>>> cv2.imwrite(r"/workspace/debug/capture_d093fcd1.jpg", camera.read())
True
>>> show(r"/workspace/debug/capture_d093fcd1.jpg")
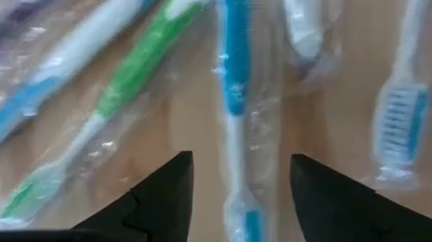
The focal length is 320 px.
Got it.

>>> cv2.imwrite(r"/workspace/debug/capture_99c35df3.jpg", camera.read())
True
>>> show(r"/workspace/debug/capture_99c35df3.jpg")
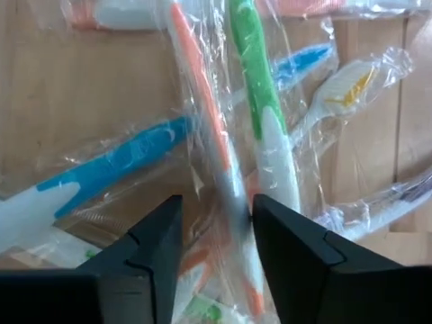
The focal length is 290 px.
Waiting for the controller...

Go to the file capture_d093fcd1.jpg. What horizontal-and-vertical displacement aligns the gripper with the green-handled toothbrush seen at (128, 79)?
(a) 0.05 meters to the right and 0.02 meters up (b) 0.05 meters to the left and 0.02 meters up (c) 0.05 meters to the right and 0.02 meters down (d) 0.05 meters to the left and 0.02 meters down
b

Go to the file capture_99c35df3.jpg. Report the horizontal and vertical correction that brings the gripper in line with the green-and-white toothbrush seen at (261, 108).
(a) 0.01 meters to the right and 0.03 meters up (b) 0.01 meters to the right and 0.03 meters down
a

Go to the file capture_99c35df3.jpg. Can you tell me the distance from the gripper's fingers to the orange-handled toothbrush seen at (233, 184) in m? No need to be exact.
0.01 meters

